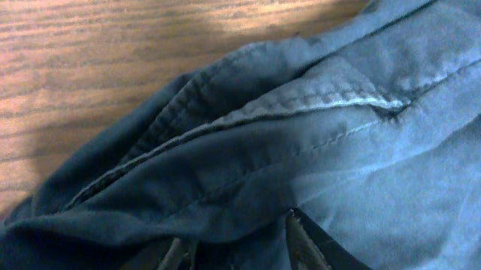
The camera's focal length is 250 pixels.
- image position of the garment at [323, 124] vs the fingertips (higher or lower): higher
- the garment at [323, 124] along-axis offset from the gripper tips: 3.3 cm
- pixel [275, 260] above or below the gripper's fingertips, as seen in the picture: below
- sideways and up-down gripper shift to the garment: right by 3.9 cm, up by 2.7 cm
